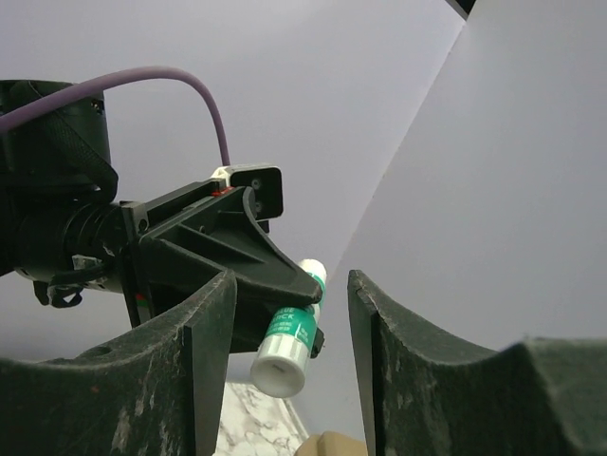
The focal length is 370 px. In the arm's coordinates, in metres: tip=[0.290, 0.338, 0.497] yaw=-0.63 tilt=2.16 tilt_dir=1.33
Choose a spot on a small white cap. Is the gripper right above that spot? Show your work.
Small white cap: pixel (281, 361)
Spot straight below the gripper: (282, 297)
Gap right in the picture ~ 0.007 m
Gap up in the picture ~ -0.027 m
Picture right, in the arm's axes = (cos(yaw), sin(yaw)) = (cos(-0.63), sin(-0.63)) = (0.808, -0.589)
Picture up, in the arm's axes = (-sin(yaw), cos(yaw)) = (0.589, 0.808)
Move = gap right * picture right + gap up * picture up = 0.007 * (0.808, -0.589) + (-0.027) * (0.589, 0.808) = (-0.010, -0.026) m
Goal = tip + move = (0.290, 0.338) + (-0.010, -0.026) = (0.280, 0.312) m
Length of the move = sqrt((-0.010)**2 + (-0.026)**2) = 0.028 m
Lined up (within 0.02 m)? 0.028 >= 0.02, so no
